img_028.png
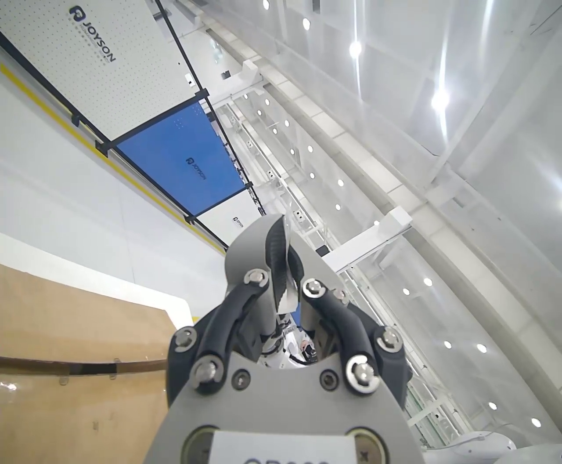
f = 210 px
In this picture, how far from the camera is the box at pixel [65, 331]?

21 centimetres

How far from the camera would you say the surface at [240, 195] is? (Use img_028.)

323 centimetres

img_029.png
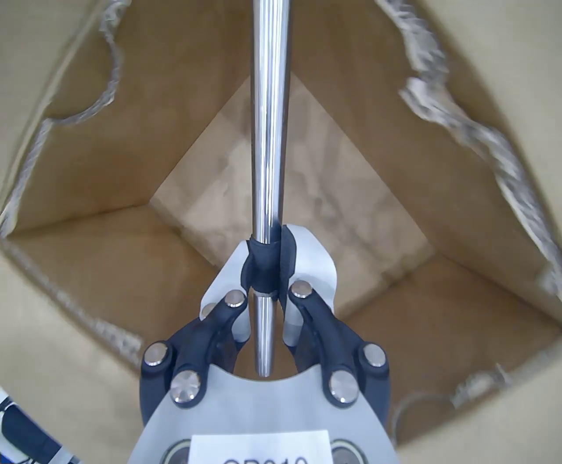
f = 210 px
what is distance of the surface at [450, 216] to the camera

16 centimetres

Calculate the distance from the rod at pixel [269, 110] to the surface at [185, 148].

18 centimetres

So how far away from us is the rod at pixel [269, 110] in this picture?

8 centimetres

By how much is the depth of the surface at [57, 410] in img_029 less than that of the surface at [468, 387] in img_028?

499 centimetres

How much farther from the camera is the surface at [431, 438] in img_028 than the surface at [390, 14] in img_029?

504 centimetres

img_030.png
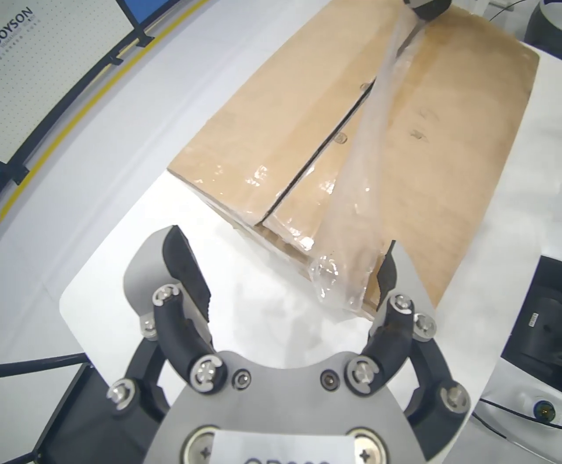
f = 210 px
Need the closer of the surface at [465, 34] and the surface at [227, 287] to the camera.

the surface at [465, 34]

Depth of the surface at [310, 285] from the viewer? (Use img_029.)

9 centimetres

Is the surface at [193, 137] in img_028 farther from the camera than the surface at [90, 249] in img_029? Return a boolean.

true

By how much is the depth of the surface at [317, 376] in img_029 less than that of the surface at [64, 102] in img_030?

137 centimetres

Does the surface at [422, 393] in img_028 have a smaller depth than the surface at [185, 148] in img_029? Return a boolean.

false

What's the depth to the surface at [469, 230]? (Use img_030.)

13 centimetres

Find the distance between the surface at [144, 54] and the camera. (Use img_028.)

153 centimetres

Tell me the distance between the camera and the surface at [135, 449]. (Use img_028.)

22 centimetres

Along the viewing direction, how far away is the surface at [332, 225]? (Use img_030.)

13 centimetres

